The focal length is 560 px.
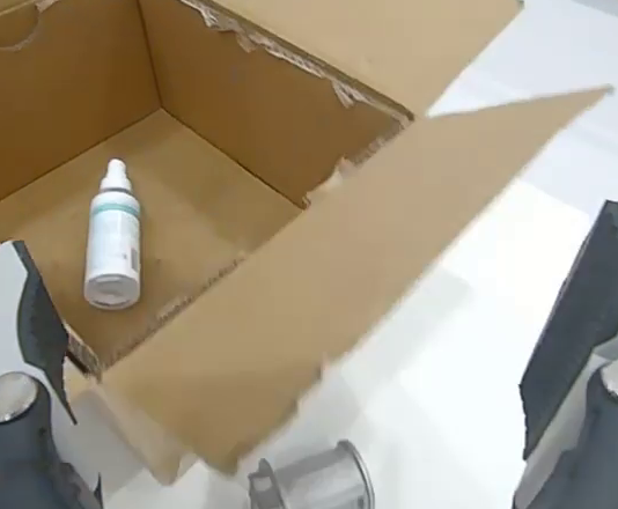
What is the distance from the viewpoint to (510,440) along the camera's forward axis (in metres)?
0.392

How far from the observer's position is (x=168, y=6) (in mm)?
449

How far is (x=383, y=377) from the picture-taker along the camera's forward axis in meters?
0.418

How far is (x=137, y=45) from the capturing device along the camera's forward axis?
507mm

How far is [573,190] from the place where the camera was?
4.394 feet

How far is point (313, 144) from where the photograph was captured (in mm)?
427

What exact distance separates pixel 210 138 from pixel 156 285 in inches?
6.28

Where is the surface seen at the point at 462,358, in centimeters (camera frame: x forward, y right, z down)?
(42.5, 11.2, 8.3)

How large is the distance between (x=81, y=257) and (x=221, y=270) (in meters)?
0.116

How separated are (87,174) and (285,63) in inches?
9.33

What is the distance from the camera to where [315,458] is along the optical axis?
354 millimetres

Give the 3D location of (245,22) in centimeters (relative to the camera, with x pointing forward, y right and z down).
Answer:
(40.4, -4.9, -16.5)

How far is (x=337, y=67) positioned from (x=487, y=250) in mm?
215

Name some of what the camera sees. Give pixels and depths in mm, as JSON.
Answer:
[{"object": "short silver metal fitting", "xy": [308, 499], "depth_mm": 333}, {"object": "teal label", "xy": [112, 249], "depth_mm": 414}]

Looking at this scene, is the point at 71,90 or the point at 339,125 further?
the point at 71,90

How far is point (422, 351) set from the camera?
429 millimetres
